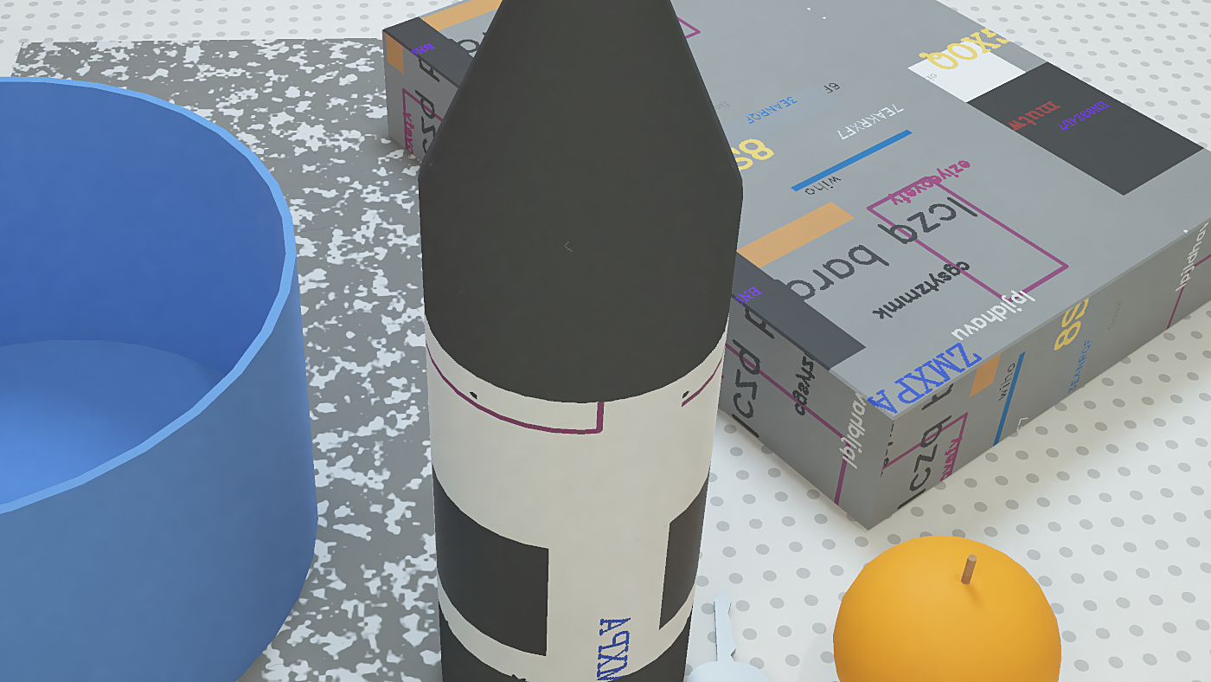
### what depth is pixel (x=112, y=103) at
51.6 cm

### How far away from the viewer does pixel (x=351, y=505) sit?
53.7 cm

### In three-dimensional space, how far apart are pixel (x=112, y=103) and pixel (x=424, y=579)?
18.7 cm

